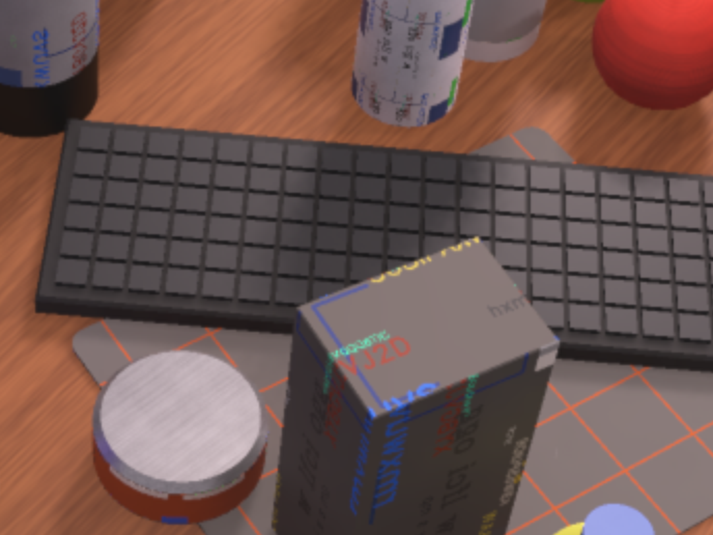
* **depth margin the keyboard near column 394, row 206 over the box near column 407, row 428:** 263 millimeters.
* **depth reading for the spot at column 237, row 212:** 1079 millimeters.
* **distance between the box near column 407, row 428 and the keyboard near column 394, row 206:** 281 millimeters.
